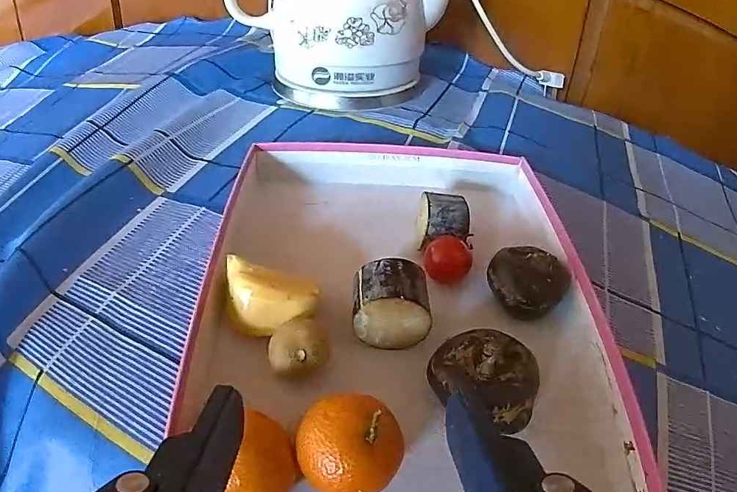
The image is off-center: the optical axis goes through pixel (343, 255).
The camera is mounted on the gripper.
1. From the gripper camera's point of view, where exactly is the yellow fruit wedge? Please answer with x, y, z in meters using the axes x forward, y left, z up.
(0.201, 0.033, -0.013)
2. Where in 3D space is the white electric kettle, relative to the camera? Use the camera axes x forward, y left, z up and give the answer in meters.
(0.339, -0.004, 0.222)
